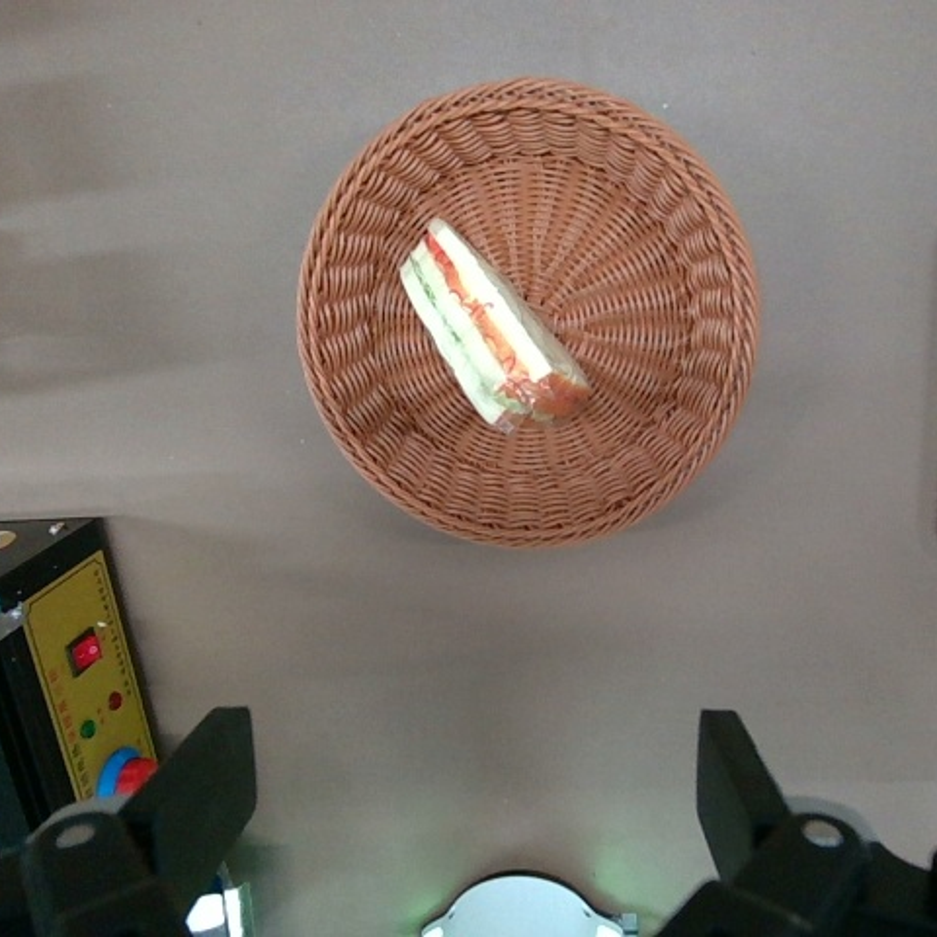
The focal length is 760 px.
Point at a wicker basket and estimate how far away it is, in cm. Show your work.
Location: (692, 237)
Opposite edges: (528, 79), (528, 545)
Apparent span = 545 - 79 = 466 px
Real span ≈ 29.1 cm
Depth = focal length × real span / apparent span = 760 × 29.1 / 466 = 47.5 cm
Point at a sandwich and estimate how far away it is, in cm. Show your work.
Location: (488, 330)
Opposite edges: (445, 364), (520, 298)
Apparent span = √((520 - 445)² + (364 - 298)²) = 100 px
Real span ≈ 5.8 cm
Depth = focal length × real span / apparent span = 760 × 5.8 / 100 = 44.1 cm
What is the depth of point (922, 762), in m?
0.632
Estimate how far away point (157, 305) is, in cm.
54.0
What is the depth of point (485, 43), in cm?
48.0
